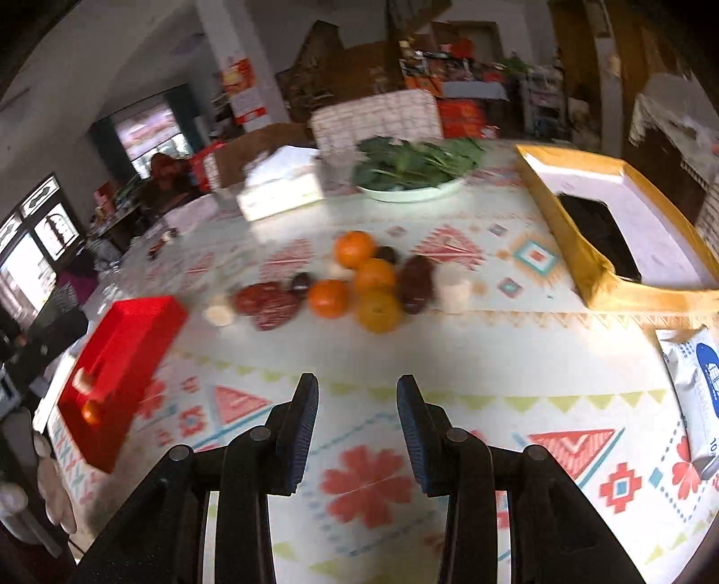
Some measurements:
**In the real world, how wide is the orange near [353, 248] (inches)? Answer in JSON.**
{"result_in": 1.4}

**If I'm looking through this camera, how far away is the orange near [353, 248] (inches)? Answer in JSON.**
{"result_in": 9.0}

